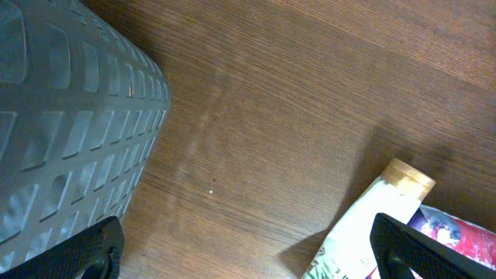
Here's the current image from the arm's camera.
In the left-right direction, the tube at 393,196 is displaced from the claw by sixteen centimetres to the right.
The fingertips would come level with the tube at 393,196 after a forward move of fourteen centimetres.
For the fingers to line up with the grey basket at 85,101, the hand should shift eight centimetres to the left.
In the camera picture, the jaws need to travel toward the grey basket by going up.
